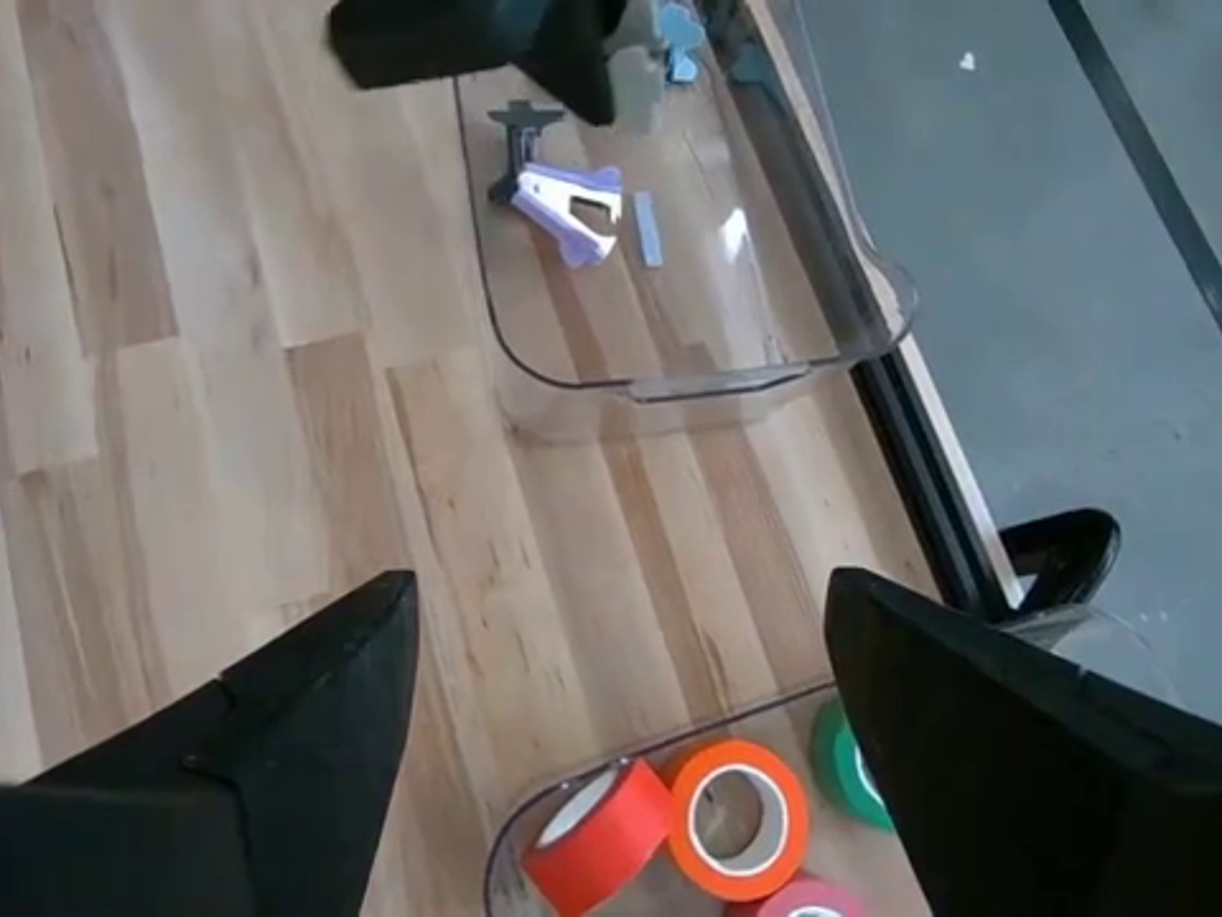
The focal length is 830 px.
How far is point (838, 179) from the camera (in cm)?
44.9
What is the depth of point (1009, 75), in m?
1.631
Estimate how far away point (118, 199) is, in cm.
40.2
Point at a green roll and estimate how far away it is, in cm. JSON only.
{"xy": [843, 780], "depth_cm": 35.0}
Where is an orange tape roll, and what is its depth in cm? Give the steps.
Location: (602, 836)
Edges: (567, 802), (637, 872)
Size in pixels = √((637 - 567)² + (872 - 802)²) = 99 px
Actual size ≈ 3.9 cm
Depth = focal length × actual size / size in pixels = 830 × 3.9 / 99 = 32.7 cm
